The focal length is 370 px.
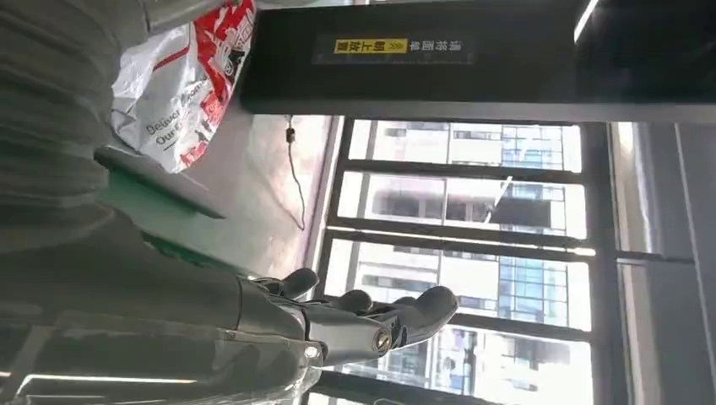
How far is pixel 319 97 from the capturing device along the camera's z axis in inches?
17.76

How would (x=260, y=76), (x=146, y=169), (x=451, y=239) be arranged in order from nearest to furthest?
(x=146, y=169), (x=260, y=76), (x=451, y=239)

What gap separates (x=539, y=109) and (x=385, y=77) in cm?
17.8

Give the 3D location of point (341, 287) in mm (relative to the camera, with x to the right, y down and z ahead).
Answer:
(-130, 640, 2839)

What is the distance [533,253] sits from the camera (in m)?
2.487

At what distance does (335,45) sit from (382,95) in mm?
97

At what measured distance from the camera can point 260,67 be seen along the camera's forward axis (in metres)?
0.479

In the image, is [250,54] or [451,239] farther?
[451,239]

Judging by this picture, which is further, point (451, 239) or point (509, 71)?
point (451, 239)

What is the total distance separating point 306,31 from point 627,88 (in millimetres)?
378

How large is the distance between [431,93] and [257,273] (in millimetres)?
416

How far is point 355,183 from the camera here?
302.5 cm

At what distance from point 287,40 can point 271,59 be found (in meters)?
0.033

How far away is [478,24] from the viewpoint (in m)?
0.430

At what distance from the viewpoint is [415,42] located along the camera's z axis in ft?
1.448

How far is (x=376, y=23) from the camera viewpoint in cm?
45.9

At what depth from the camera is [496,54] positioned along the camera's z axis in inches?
16.36

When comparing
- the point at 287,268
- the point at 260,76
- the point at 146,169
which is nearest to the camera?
the point at 146,169

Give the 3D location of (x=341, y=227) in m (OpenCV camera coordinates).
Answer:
(-0.131, 0.175, 2.868)

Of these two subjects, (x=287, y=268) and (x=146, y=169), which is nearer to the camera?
(x=146, y=169)

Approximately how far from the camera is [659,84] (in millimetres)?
369

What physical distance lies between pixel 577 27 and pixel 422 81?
17.8 cm

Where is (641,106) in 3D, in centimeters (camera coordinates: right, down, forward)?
(29.2, -10.1, 37.2)
